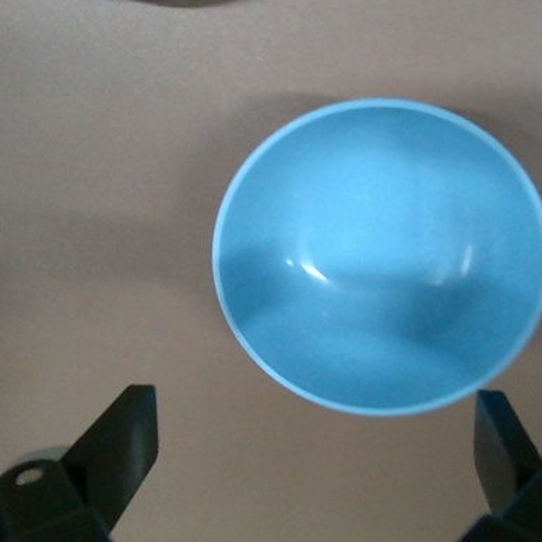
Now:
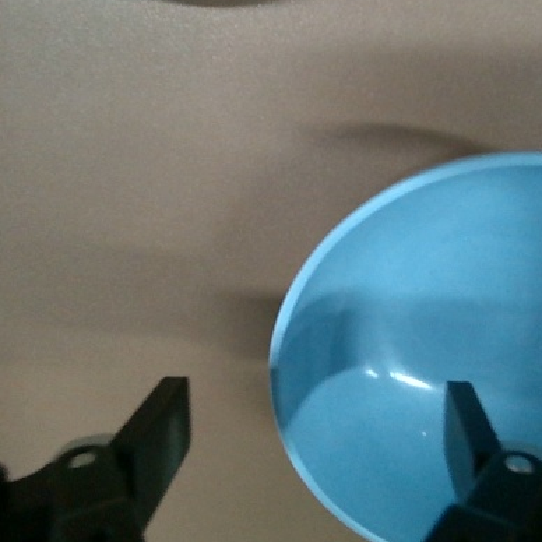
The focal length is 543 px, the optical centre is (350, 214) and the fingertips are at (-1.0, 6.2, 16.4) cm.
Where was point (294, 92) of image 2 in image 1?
[237, 70]
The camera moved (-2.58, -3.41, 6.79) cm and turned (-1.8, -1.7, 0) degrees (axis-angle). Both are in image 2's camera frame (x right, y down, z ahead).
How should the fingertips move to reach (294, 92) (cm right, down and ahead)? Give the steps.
In image 1: (237, 70)
Lens distortion: small
Corrected for the turn = (237, 70) rotated by (1.8, 1.7, 0) degrees = (253, 52)
Parallax in x = 253 - 294 = -41 px
Pixels from centre = 253 - 350 = -97 px
Depth = (focal length · move right - pixels from centre · move ahead) / parallax = (543 · (-2.58) - (-97) · 6.79) / (-41) = (-1400.94 - (-658.63)) / (-41) = -742.31 / (-41) = 18.1 cm
Right of the camera = (x - centre x) · depth / focal length = (294 - 350) · 18.1 / 543 = -1.9 cm
Down from the camera = (y - centre y) · depth / focal length = (92 - 214) · 18.1 / 543 = -4.1 cm
From the fingertips = (right, down, depth) - fingertips = (-1.9, -4.1, 18.1) - (-1.0, 6.2, 16.4) = (-0.9, -10.3, 1.7) cm
Between the fingers? no
